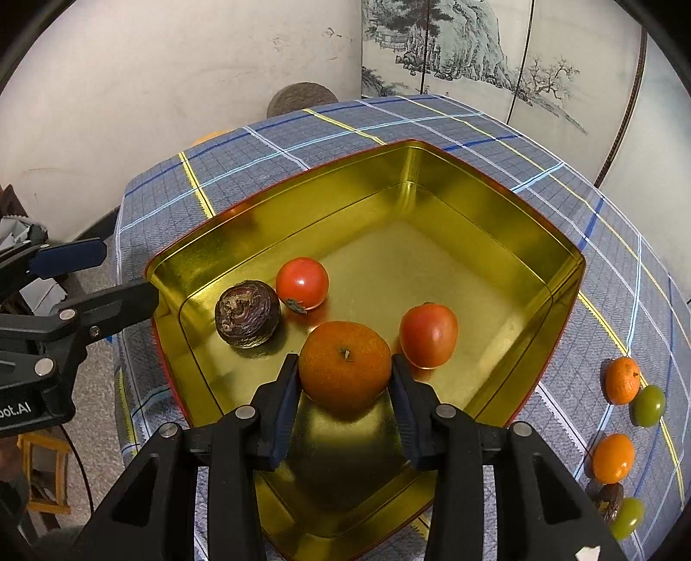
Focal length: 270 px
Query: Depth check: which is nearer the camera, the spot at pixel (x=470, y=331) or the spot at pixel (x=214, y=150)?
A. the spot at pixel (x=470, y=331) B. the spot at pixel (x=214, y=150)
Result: A. the spot at pixel (x=470, y=331)
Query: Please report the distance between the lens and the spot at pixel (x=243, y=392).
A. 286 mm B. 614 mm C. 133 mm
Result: C. 133 mm
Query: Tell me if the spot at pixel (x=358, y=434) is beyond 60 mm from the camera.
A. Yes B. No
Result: A. Yes
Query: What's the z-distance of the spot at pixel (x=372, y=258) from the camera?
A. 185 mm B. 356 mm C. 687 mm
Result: A. 185 mm
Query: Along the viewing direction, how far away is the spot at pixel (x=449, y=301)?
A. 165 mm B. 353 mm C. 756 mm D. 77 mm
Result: A. 165 mm
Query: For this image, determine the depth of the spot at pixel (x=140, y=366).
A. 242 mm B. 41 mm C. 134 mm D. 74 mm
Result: C. 134 mm
